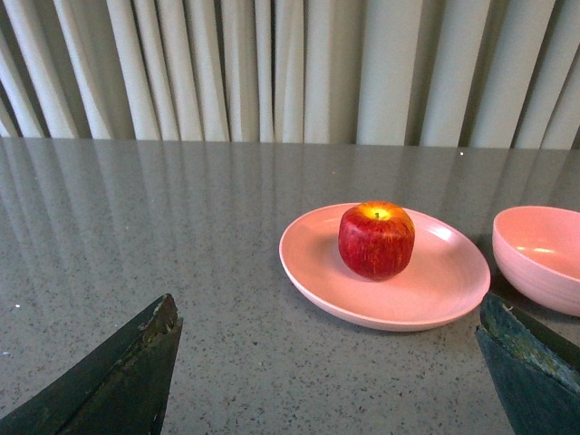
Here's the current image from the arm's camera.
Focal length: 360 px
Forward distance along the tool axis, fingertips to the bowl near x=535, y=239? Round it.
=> approx. 9 inches
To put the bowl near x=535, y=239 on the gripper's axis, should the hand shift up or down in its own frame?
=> down
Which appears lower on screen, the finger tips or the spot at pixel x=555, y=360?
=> the spot at pixel x=555, y=360
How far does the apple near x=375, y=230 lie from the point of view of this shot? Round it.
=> approx. 12 inches
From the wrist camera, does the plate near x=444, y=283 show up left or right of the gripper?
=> right
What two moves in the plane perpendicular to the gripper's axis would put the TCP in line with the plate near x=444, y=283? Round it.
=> right 5 inches; down 6 inches
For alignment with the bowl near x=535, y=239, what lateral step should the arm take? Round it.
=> right 10 inches
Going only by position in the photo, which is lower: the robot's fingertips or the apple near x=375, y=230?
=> the robot's fingertips
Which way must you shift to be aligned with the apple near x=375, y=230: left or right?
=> right
